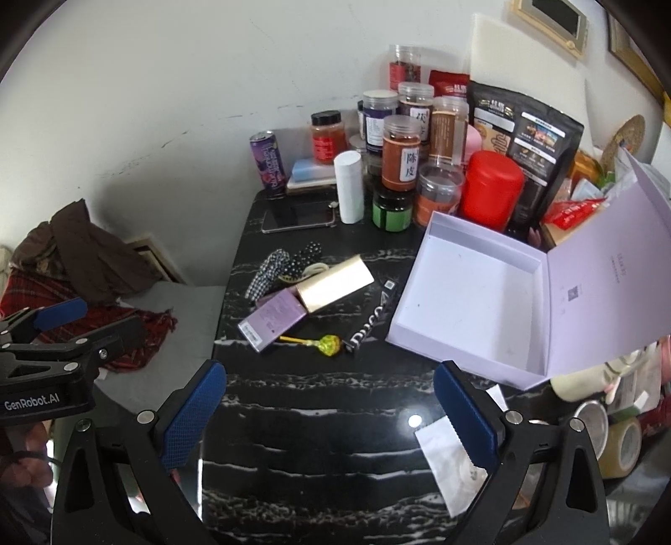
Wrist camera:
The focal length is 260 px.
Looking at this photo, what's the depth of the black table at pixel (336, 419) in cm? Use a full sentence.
The image puts the black table at pixel (336, 419) at a depth of 29.0 centimetres.
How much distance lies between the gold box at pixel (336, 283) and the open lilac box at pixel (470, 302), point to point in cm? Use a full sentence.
Taking depth into account, the gold box at pixel (336, 283) and the open lilac box at pixel (470, 302) are 20.8 centimetres apart.
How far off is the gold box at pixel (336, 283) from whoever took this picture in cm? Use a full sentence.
By my estimate, the gold box at pixel (336, 283) is 35.6 centimetres from the camera.
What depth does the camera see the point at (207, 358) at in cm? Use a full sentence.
The point at (207, 358) is at a depth of 65.9 centimetres.
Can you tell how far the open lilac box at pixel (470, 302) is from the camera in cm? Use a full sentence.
The open lilac box at pixel (470, 302) appears at a camera distance of 35.4 centimetres.
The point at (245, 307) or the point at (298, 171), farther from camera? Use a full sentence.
Of the two, the point at (245, 307) and the point at (298, 171), the farther is the point at (298, 171).
